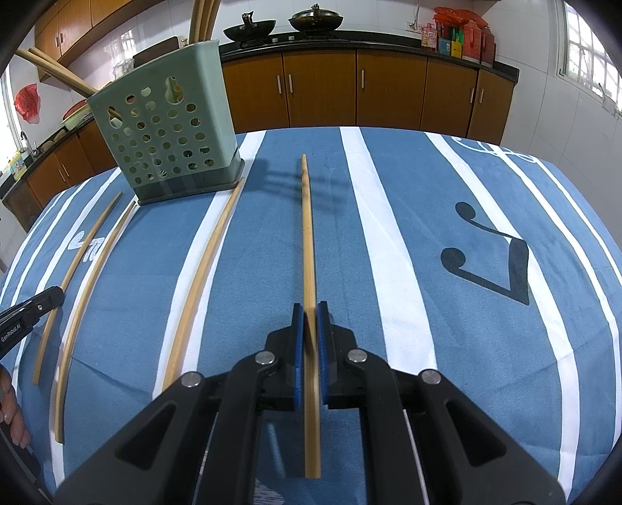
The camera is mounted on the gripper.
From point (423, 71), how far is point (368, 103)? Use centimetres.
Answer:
41.0 cm
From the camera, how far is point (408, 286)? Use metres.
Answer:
0.140 m
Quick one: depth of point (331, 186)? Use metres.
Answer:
0.211 m
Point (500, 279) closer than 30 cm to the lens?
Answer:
Yep
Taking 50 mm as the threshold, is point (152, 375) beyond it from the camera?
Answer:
Yep
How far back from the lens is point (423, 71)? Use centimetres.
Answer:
94.1 cm
